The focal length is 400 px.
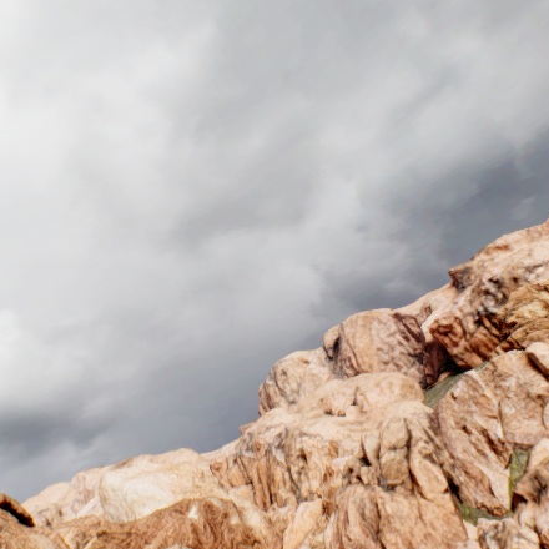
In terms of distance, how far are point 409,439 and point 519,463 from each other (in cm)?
711

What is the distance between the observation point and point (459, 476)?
2958cm

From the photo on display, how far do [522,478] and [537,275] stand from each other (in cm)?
5936

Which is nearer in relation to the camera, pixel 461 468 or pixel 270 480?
pixel 461 468

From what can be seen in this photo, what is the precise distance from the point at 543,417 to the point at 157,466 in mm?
57267

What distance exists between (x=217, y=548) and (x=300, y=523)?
15051 mm

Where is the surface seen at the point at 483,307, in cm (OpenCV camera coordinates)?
(4139, 606, 7939)

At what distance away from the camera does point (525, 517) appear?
23773 mm

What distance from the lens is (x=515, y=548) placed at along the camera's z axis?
23.0m

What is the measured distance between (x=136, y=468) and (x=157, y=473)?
5.15 metres

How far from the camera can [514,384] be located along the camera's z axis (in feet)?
99.6

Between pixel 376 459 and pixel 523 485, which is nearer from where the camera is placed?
pixel 523 485

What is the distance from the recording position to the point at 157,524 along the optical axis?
164 feet

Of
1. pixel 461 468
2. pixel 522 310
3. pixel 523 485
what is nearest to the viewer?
pixel 523 485

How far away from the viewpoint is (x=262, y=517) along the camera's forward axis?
192 feet

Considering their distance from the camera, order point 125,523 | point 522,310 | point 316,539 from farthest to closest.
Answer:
point 125,523
point 316,539
point 522,310

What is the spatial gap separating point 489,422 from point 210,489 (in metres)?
47.9

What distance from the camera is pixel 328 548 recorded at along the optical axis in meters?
35.1

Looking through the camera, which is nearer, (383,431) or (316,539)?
(383,431)

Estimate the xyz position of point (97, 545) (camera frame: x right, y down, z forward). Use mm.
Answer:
(-20402, 31048, 49746)

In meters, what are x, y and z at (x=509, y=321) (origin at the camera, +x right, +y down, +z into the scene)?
(19.69, 3.70, 33.65)

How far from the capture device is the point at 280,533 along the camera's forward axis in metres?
60.9

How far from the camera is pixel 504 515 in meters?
26.4
